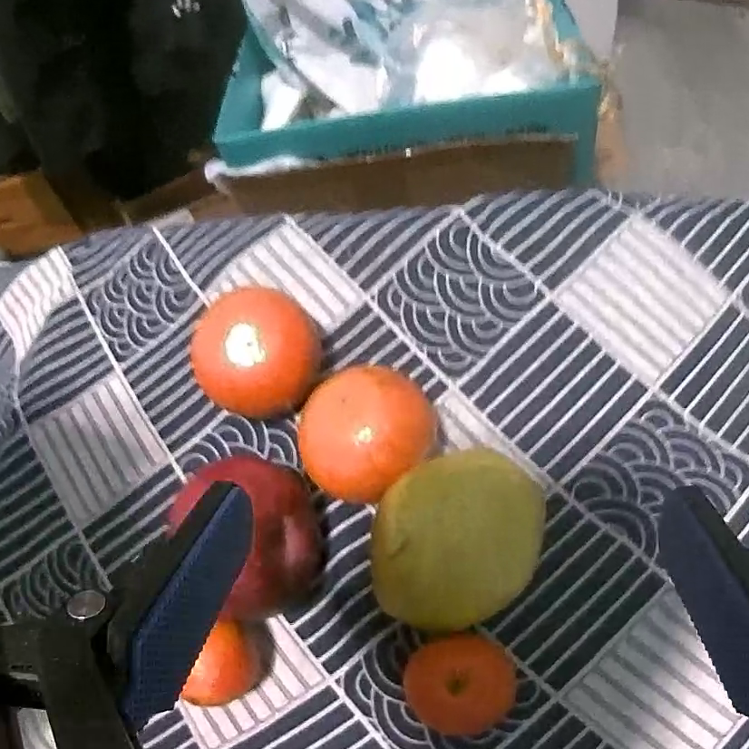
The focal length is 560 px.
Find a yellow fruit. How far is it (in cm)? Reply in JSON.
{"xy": [461, 526], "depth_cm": 19.7}
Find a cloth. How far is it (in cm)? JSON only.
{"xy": [748, 350], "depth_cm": 27.8}
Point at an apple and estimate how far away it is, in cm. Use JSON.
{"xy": [279, 571], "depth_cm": 20.1}
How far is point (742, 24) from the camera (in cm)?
119.1
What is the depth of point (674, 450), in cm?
25.9
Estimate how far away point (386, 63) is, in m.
0.477
